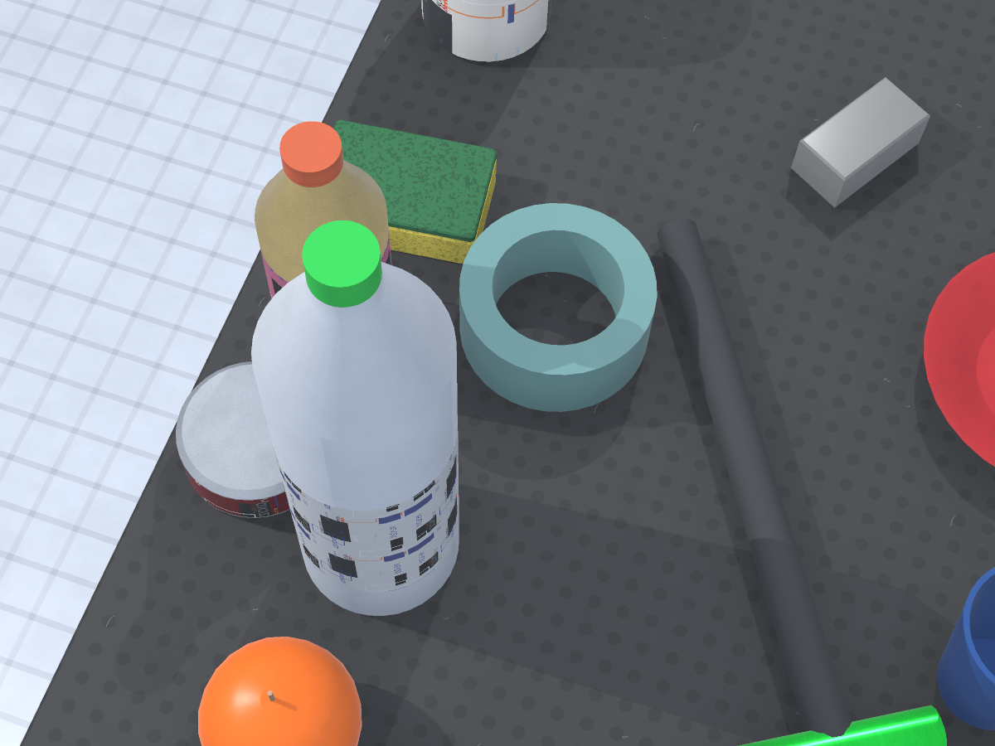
Operator: Depth check: which is nearer the camera, the bottle at pixel (363, 422) or the block at pixel (860, 142)? Reply in plain English.
Robot: Of the two, the bottle at pixel (363, 422) and the block at pixel (860, 142), the one nearest the camera is the bottle.
Operator: distance camera the sponge at pixel (425, 186)
Report lengths in inches. Reply in plain English.
Robot: From the viewpoint of this photo, the sponge at pixel (425, 186) is 37.6 in away.
Operator: How far back is the surface at (206, 326) relative to the surface at (964, 302), as seen by the camera? Report lengths in inches. Reply in plain English.
Robot: From the viewpoint, the surface at (206, 326) is farther than the surface at (964, 302) by approximately 32.5 in.
Operator: Not the pixel distance, the real one: how far is the surface at (342, 688) from the bottle at pixel (363, 422)? Report lengths in inches. Reply in plain English.
Robot: The distance separating the surface at (342, 688) and the bottle at pixel (363, 422) is roughly 7.5 in.
Operator: Can you tell how far the surface at (275, 133) is from the camera? Report lengths in inches. Reply in plain English.
Robot: In this image, the depth of the surface at (275, 133) is roughly 74.4 in.
Operator: Tell me the distance from the viewpoint to the surface at (458, 37). Report lengths in inches. Reply in plain English.
Robot: The picture puts the surface at (458, 37) at a depth of 40.0 in.
Operator: What distance is the surface at (342, 688) from the camera at? Report lengths in inches. Reply in plain English.
Robot: The depth of the surface at (342, 688) is 31.0 in.
